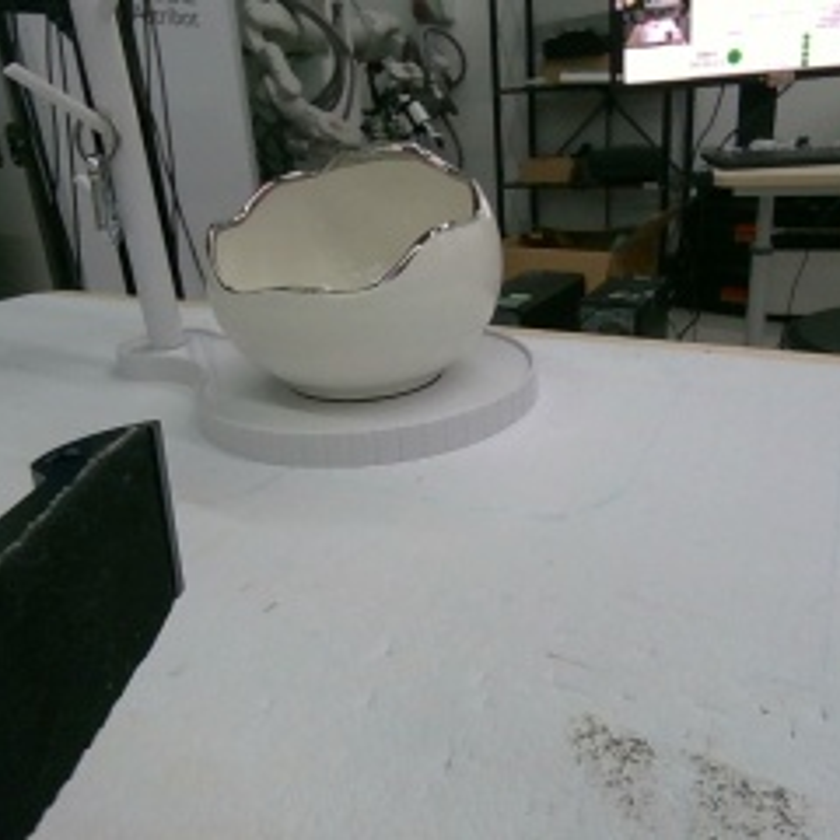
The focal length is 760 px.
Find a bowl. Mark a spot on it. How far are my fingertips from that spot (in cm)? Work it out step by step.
Where the fingertips would meet: at (514, 463), depth ~ 11.2 cm
Bowl: at (355, 257), depth ~ 39.5 cm
Forward = object depth - fingertip depth = 39.5 - 11.2 = 28.3 cm
Right of the fingertips ~ -6.0 cm
Down from the fingertips ~ -9.0 cm
Total distance = sqrt(forward**2 + right**2 + down**2) = sqrt(28.3**2 + (-6.0)**2 + (-9.0)**2) = 30.3 cm
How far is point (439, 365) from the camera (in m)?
0.341
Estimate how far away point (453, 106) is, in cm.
330.7
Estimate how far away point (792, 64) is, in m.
1.528
